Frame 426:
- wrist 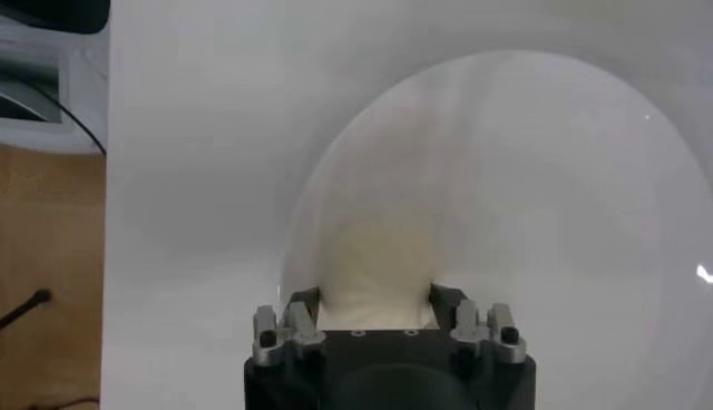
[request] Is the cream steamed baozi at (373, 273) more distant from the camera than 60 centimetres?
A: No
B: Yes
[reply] A: No
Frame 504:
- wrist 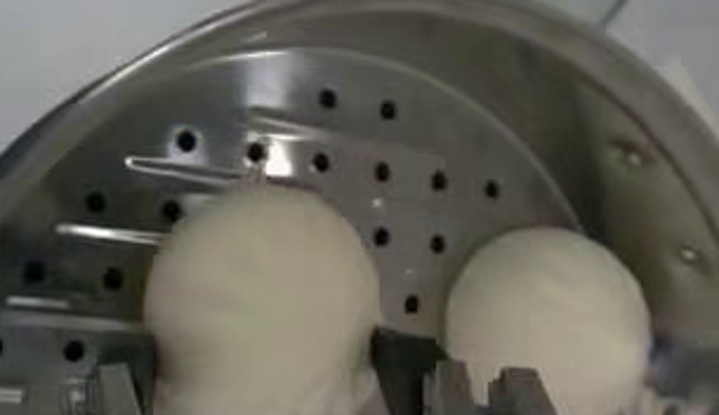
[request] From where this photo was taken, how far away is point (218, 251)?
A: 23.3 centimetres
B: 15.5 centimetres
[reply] A: 23.3 centimetres
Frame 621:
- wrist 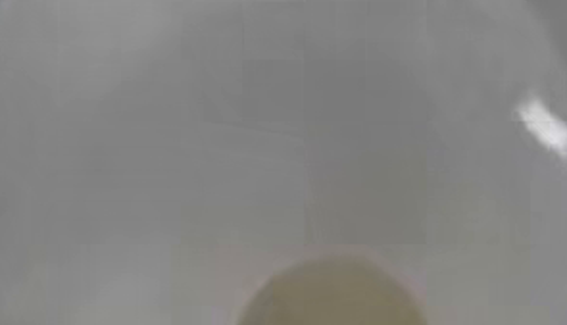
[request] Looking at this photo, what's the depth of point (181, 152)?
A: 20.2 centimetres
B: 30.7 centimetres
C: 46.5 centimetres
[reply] B: 30.7 centimetres
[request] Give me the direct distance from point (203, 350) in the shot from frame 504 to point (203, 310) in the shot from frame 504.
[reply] 1.2 centimetres
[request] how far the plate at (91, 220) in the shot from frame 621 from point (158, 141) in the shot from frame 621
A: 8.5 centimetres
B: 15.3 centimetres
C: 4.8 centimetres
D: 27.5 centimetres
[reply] C: 4.8 centimetres
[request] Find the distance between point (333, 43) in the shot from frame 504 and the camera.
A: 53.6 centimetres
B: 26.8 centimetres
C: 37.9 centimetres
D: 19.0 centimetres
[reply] B: 26.8 centimetres
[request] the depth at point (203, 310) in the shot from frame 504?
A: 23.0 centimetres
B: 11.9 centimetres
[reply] A: 23.0 centimetres
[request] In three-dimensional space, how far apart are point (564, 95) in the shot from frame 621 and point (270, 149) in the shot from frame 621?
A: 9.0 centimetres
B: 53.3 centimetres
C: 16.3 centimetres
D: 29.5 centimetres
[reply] C: 16.3 centimetres
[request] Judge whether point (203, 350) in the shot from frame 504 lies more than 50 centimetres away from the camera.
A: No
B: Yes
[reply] A: No
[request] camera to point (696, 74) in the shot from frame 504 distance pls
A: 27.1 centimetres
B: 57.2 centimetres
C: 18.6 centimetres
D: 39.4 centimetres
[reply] B: 57.2 centimetres
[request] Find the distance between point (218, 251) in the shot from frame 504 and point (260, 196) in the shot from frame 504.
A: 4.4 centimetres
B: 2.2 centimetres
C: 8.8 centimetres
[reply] B: 2.2 centimetres
